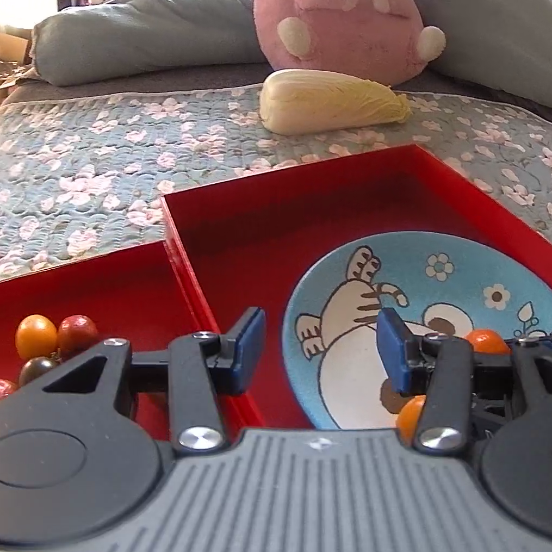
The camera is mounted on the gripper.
- If a robot wrongly reported which side of the napa cabbage @ column 333, row 110 the held tangerine @ column 487, row 341 is on, what did it report, left or right?
= left
- Pushing the napa cabbage @ column 333, row 110 over toward the held tangerine @ column 487, row 341: right or left, camera view?
= right
- Assuming identical actual sizes, which would cover fewer pixels: the held tangerine @ column 487, row 341 or the napa cabbage @ column 333, row 110?
= the napa cabbage
- If pixel rows were numbered from the bottom of the photo upward, which of the held tangerine @ column 487, row 341 or the pink plush toy @ column 343, row 0 would sit on a higher-numbered row?
= the pink plush toy
- If y coordinates were measured upward from the bottom edge of the photo, which of the pink plush toy @ column 343, row 0 or the napa cabbage @ column 333, row 110 would have the larger y?
= the pink plush toy
